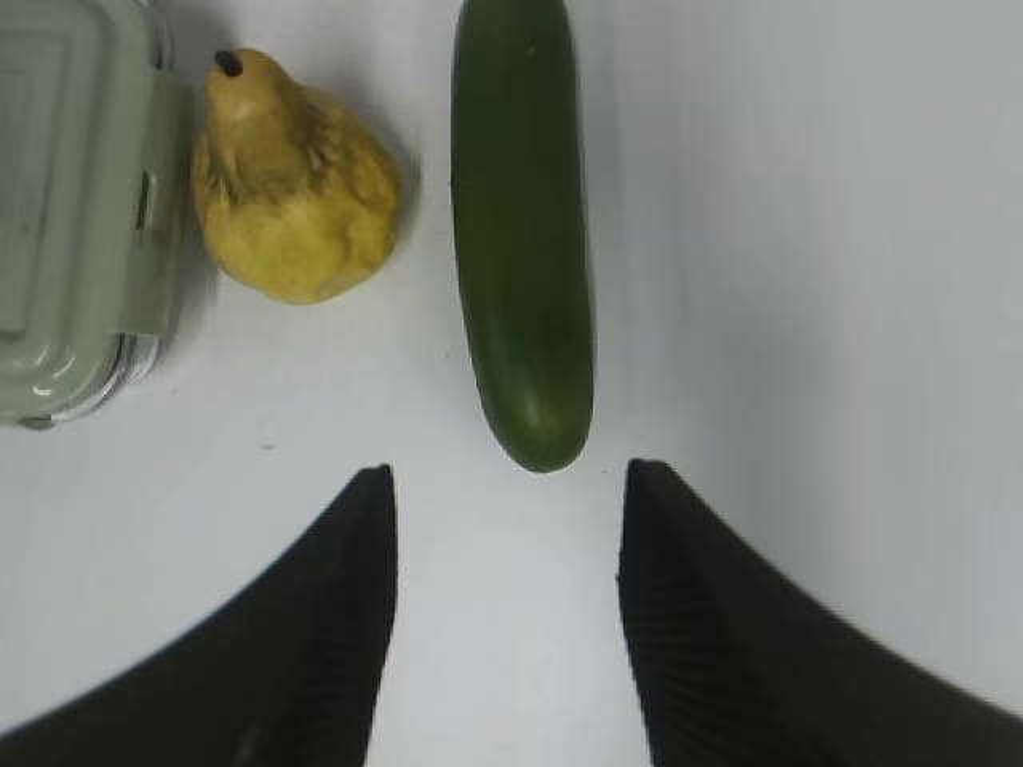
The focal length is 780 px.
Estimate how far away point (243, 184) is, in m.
0.236
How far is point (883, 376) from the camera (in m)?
0.290
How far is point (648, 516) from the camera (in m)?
0.102
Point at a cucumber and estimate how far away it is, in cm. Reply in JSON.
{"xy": [518, 222], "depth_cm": 25.7}
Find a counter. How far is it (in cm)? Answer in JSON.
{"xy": [800, 242], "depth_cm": 29.6}
